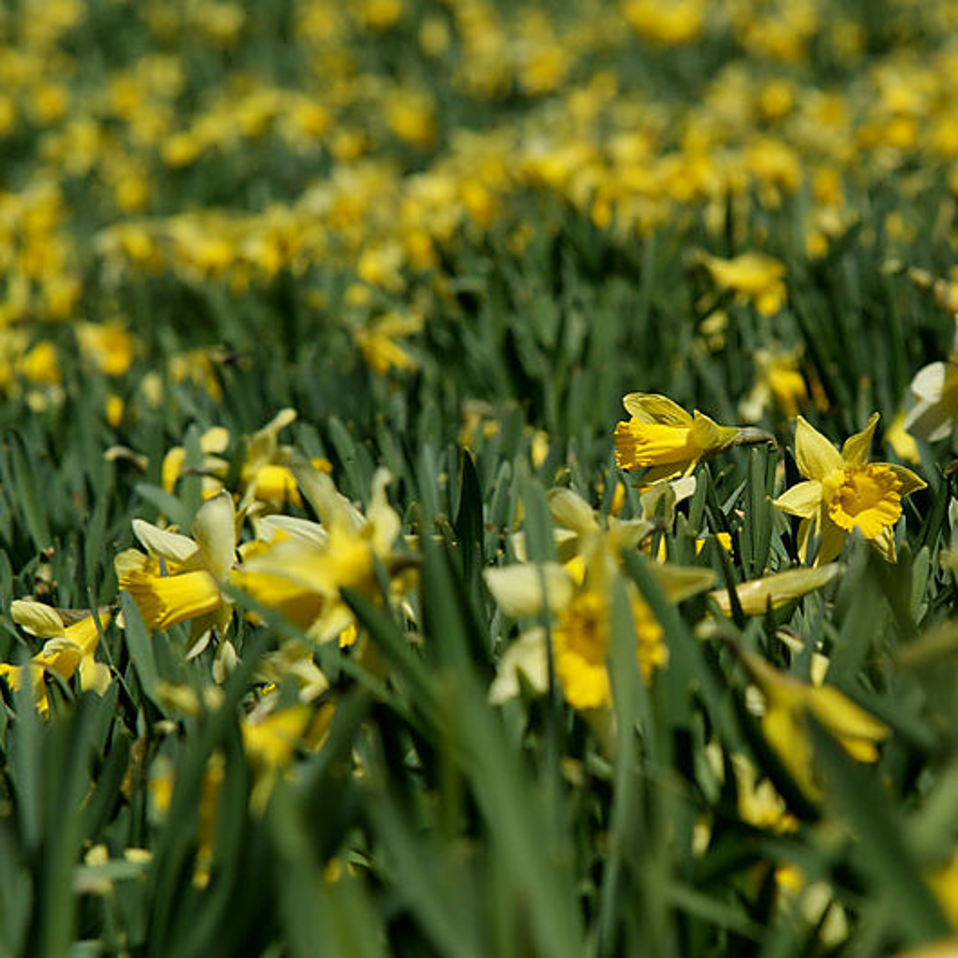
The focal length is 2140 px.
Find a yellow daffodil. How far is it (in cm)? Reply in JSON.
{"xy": [579, 626], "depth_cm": 69.4}
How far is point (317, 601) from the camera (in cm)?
71.5
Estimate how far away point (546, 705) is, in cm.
69.0
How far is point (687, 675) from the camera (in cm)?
67.6
